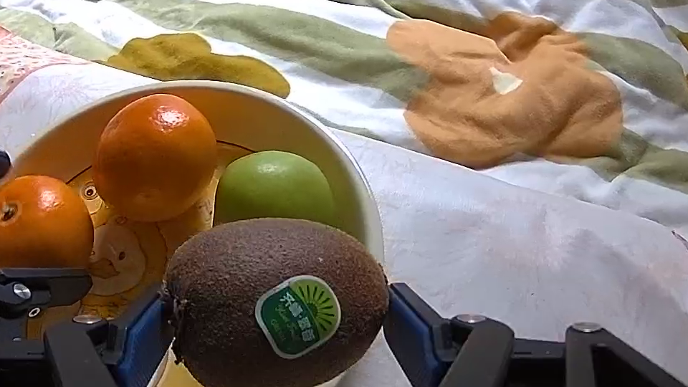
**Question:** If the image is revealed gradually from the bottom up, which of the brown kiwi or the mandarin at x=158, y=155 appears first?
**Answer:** the brown kiwi

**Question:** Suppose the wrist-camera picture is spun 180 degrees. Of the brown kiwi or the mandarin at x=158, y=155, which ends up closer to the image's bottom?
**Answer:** the mandarin

